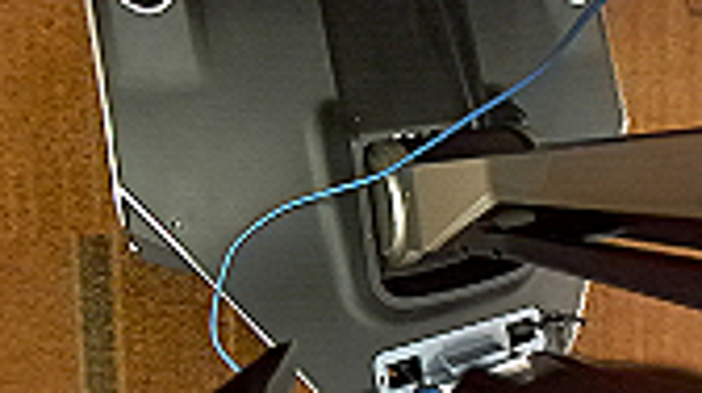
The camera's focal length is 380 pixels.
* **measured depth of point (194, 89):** 38.8 cm
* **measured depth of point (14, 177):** 58.6 cm
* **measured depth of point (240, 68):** 39.8 cm
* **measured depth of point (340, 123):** 41.4 cm
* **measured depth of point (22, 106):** 58.6 cm
